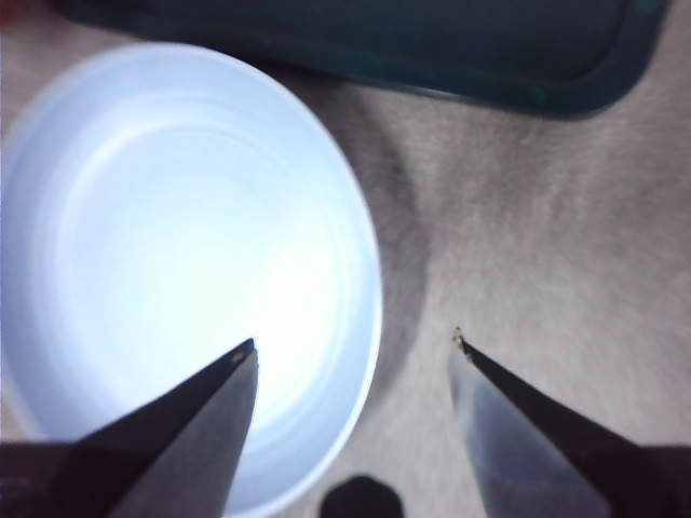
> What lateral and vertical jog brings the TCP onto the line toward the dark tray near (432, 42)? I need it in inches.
right 1.1 inches, up 3.2 inches
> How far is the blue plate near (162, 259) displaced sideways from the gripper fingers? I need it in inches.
left 3.5 inches
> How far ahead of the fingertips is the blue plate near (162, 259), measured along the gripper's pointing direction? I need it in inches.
4.2 inches
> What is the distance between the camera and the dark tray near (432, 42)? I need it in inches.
7.1 inches
